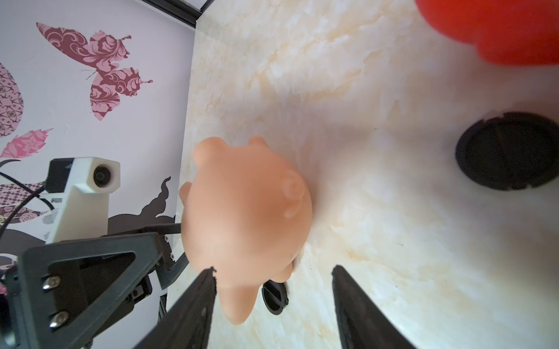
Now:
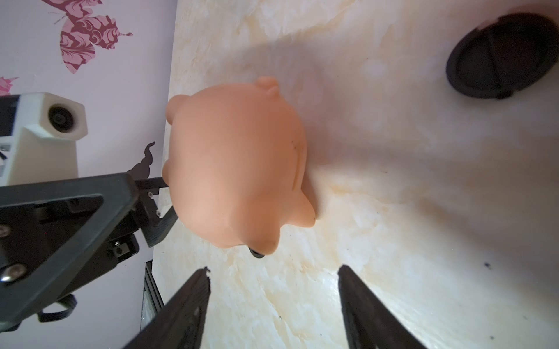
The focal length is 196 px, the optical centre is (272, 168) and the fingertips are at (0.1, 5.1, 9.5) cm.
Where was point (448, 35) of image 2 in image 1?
[454, 118]
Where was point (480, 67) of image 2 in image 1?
[490, 156]
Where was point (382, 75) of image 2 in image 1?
[391, 147]
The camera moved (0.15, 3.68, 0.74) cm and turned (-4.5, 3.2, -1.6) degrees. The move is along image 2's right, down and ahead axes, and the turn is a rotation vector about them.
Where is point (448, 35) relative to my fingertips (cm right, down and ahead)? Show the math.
In image 1: (454, 118)
Lens distortion: small
Corrected for the turn = (454, 118) rotated by (4.5, -3.2, 1.6) degrees = (440, 109)
Shift in y = 109 - 35 = 74 px
Pixels from centre = 109 - 168 = -59 px
Depth = (focal length * move down - pixels from centre * move ahead) / shift = (196 * 3.68 - (-59) * 0.74) / 74 = (721.28 - (-43.66)) / 74 = 764.94 / 74 = 10.3 cm
Right of the camera ~ 9.3 cm
Down from the camera ~ -6.5 cm
Offset = (right, down, depth) - fingertips = (9.3, -6.5, 10.3) - (0.1, 5.1, 9.5) = (9.2, -11.6, 0.8) cm
Would the fingertips close on that exact spot? no
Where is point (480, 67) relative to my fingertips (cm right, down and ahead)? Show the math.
In image 1: (490, 156)
Lens distortion: small
Corrected for the turn = (490, 156) rotated by (4.5, -3.2, 1.6) degrees = (469, 147)
Shift in y = 147 - 67 = 80 px
Pixels from centre = 147 - 168 = -21 px
Depth = (focal length * move down - pixels from centre * move ahead) / shift = (196 * 3.68 - (-21) * 0.74) / 80 = (721.28 - (-15.54)) / 80 = 736.82 / 80 = 9.2 cm
Right of the camera ~ 9.8 cm
Down from the camera ~ -4.4 cm
Offset = (right, down, depth) - fingertips = (9.8, -4.4, 9.2) - (0.1, 5.1, 9.5) = (9.7, -9.5, -0.3) cm
Would the fingertips close on that exact spot? no
